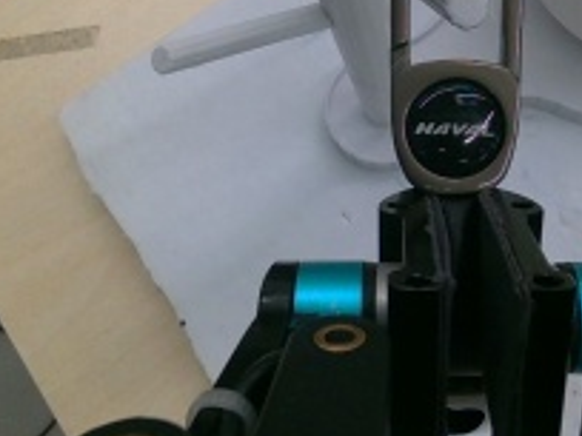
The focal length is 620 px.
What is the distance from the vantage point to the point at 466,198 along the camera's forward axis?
0.121 m

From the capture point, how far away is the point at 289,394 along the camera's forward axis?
6.2cm

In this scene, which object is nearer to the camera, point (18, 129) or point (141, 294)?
point (141, 294)

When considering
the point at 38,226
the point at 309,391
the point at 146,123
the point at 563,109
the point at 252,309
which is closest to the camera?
the point at 309,391

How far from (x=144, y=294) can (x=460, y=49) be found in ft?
0.673

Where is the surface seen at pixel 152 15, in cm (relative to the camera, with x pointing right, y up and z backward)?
(-7.5, 11.3, -36.0)

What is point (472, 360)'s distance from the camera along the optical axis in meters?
0.098

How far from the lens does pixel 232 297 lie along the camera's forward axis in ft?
1.042

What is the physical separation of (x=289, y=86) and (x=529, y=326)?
10.35 inches

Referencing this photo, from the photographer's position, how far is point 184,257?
0.325 metres

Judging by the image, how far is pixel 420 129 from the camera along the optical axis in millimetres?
121

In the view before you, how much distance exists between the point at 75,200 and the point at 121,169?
3.8cm

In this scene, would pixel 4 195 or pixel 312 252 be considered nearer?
pixel 312 252

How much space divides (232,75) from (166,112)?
3.9 centimetres

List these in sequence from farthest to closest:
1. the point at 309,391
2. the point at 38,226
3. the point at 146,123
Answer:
the point at 38,226 > the point at 146,123 > the point at 309,391

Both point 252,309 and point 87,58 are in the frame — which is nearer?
point 252,309

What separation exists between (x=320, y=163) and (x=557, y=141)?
0.392 feet

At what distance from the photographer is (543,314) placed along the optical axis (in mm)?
74

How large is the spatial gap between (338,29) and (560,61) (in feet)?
0.473

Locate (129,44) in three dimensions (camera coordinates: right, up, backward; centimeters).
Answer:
(-8.8, 9.7, -36.1)

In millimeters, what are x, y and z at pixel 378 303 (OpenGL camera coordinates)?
(12, -12, -83)

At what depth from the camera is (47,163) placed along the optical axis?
14.27 inches

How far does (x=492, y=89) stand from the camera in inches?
4.60
